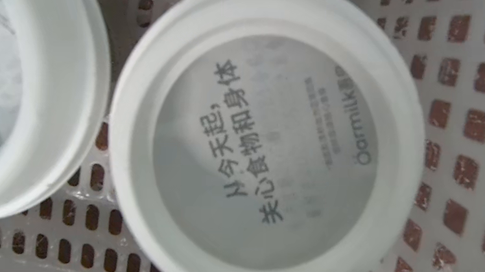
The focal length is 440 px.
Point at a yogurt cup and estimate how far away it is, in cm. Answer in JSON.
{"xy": [265, 138], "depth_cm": 10.2}
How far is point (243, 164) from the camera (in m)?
0.103
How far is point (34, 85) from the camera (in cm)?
9.1
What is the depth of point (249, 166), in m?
0.103
